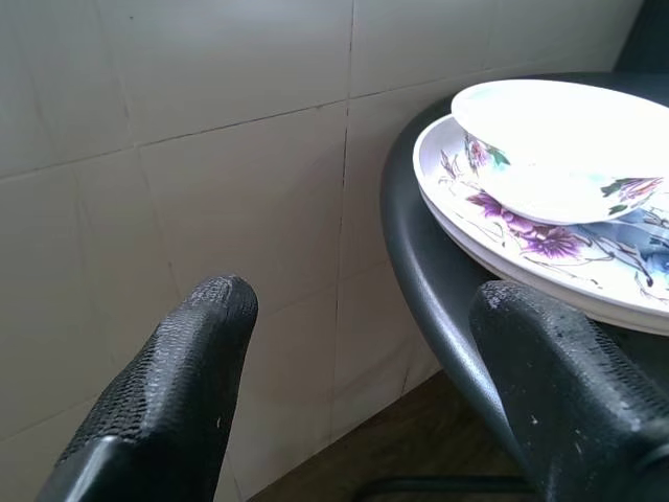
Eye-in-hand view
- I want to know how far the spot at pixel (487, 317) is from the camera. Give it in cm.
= 9.5
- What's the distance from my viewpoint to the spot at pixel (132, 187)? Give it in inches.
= 12.1
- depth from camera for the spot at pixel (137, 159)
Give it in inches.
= 11.8
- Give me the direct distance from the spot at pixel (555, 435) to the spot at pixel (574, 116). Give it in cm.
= 27.4
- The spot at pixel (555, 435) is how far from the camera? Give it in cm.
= 6.9
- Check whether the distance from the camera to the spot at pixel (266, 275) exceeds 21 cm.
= yes
